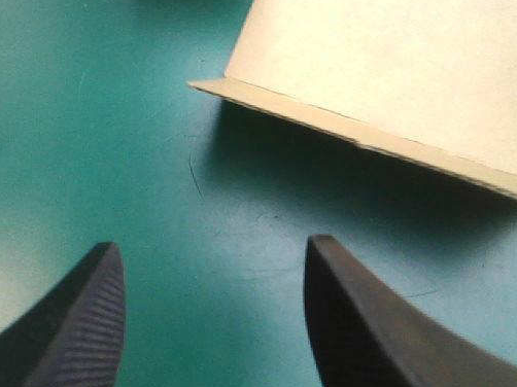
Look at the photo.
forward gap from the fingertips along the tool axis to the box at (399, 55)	17 cm.
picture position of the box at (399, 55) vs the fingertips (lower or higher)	Higher.
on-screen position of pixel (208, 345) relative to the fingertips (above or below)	Below.
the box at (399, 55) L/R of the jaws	Right.
